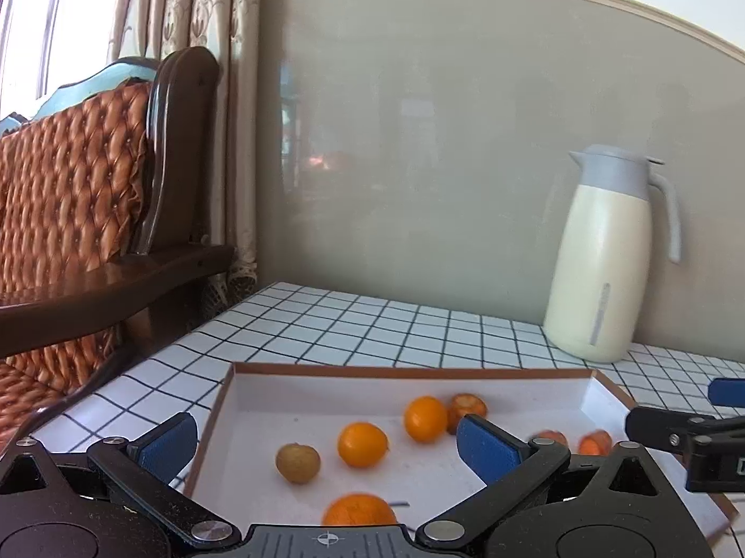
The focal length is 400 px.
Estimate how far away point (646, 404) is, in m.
0.336
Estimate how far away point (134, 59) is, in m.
0.561
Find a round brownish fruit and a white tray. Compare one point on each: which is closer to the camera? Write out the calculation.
Round brownish fruit: pixel (297, 463), depth ≈ 24.0 cm
White tray: pixel (268, 405), depth ≈ 31.6 cm
Compare the depths: 24.0 < 31.6
Answer: round brownish fruit
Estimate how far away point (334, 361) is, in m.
0.419
